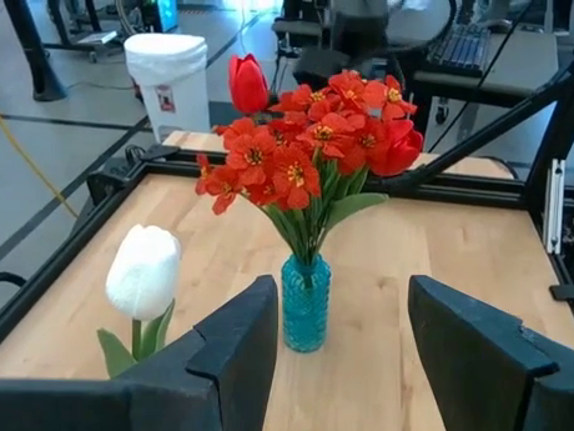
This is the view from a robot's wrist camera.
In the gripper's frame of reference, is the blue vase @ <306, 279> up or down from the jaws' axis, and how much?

Down by 14.3 centimeters.

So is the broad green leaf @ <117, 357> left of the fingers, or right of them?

Left.

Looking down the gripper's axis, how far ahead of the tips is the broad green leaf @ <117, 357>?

About 6.3 centimeters.

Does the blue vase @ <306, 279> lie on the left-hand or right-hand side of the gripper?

Left.

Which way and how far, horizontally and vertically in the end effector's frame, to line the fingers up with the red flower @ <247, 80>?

Left by 5.7 centimeters, up by 5.6 centimeters.

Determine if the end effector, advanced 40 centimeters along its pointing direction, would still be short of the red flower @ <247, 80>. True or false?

False.

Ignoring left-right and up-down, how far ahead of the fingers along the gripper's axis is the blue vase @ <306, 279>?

About 29.2 centimeters.

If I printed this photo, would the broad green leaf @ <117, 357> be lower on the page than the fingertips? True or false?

True.

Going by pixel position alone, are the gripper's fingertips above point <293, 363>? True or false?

True.

